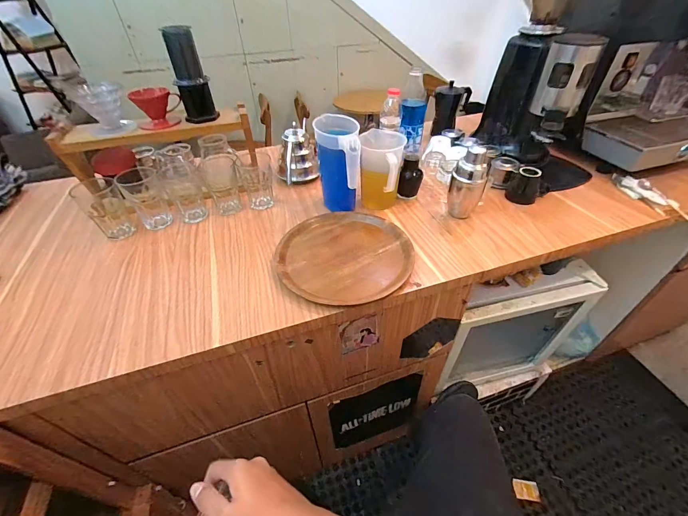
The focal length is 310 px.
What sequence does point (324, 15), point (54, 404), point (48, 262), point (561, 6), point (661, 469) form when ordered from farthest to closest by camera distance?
point (324, 15) → point (661, 469) → point (561, 6) → point (48, 262) → point (54, 404)

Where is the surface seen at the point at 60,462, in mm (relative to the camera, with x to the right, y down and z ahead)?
(-550, 396, 601)

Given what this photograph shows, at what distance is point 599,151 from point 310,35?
1995mm

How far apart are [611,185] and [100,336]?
49.93 inches

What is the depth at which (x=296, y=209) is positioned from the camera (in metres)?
0.820

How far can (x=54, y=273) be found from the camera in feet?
2.156

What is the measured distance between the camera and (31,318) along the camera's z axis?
576 millimetres

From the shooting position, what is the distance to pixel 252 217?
80.3 centimetres

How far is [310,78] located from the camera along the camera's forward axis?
2339 mm

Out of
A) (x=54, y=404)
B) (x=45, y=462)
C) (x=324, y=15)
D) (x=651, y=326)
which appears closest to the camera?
(x=54, y=404)

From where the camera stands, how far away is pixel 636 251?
3.535ft

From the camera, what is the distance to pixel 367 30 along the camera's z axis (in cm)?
226.5

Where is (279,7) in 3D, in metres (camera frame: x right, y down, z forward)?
(-0.409, -1.585, 1.967)

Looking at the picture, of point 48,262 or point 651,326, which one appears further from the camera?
point 651,326

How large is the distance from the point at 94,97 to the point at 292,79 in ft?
6.064

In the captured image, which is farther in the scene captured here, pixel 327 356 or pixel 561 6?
pixel 561 6

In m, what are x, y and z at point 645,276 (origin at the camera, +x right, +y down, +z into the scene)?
(1.098, 0.070, 1.133)

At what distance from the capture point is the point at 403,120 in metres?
0.931

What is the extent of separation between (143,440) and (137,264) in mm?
371

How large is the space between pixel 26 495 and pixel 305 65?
8.254ft

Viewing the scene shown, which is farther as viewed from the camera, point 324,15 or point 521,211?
point 324,15

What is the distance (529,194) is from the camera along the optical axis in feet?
2.666

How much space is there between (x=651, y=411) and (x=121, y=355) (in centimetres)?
195.0
